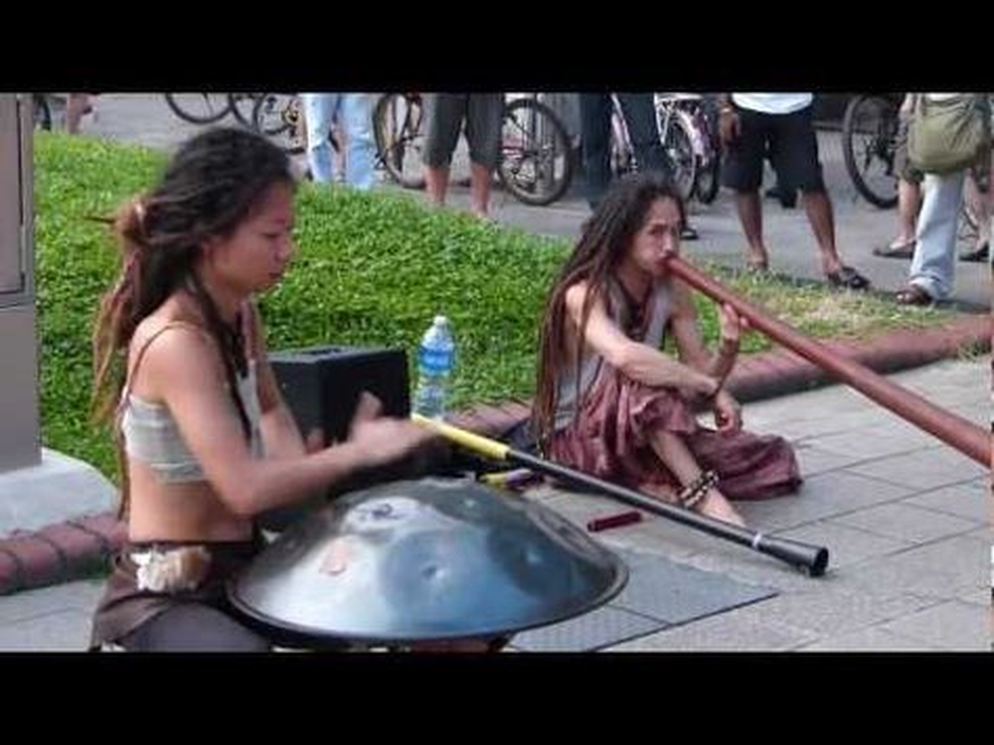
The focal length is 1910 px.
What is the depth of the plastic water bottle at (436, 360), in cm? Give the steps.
Endpoints: (440, 314), (430, 417)
Physical size ≈ 33.3 cm
Apparent size = √((440 - 430)² + (417 - 314)²) = 103 px
Depth = focal length × physical size / apparent size = 1910 × 33.3 / 103 = 617.5 cm
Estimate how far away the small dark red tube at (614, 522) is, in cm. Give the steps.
Endpoints: (586, 526), (641, 514)
Physical size ≈ 16.8 cm
Apparent size = √((641 - 586)² + (526 - 514)²) = 56 px
Depth = focal length × physical size / apparent size = 1910 × 16.8 / 56 = 573.0 cm
